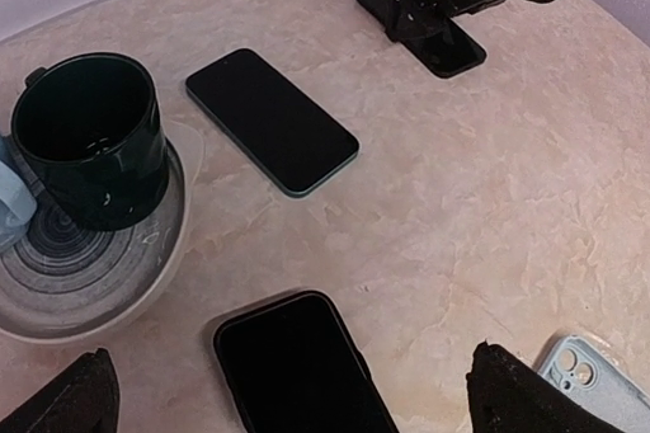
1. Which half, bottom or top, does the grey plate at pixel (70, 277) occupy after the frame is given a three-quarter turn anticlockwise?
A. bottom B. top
B
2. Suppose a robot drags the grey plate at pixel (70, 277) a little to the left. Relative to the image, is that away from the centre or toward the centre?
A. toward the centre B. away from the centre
B
